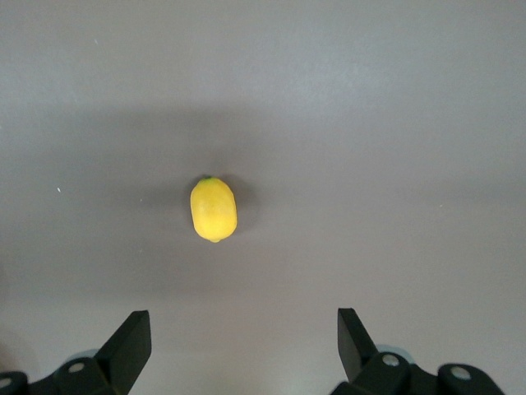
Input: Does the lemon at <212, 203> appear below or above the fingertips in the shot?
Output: The lemon at <212, 203> appears above the fingertips in the shot.
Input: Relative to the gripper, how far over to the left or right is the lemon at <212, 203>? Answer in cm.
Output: Roughly 5.4 cm to the left for the lemon at <212, 203>.
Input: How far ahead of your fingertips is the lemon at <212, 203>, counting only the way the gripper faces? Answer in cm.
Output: Approx. 24.5 cm.
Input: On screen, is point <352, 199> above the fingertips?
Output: Yes.
